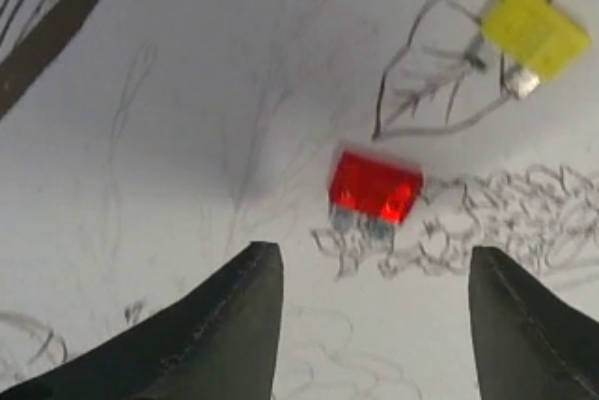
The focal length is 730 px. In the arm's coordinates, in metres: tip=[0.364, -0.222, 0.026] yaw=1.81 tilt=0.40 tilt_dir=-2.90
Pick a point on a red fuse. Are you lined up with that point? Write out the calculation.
Red fuse: at (374, 187)
Where the gripper would land: (354, 215)
Error right in the picture ≈ 0.004 m
Error up in the picture ≈ 0.008 m
Picture right, in the arm's axes = (cos(yaw), sin(yaw)) = (cos(1.81), sin(1.81)) = (-0.237, 0.972)
Picture up, in the arm's axes = (-sin(yaw), cos(yaw)) = (-0.972, -0.237)
Move = error right × picture right + error up × picture up = 0.004 × (-0.237, 0.972) + 0.008 × (-0.972, -0.237) = (-0.009, 0.002) m
Target = tip + move = (0.364, -0.222) + (-0.009, 0.002) = (0.355, -0.220) m
Distance to move = √((-0.009)² + 0.002²) = 0.009 m
Lined up (within 0.02 m)? 0.009 < 0.02, so yes
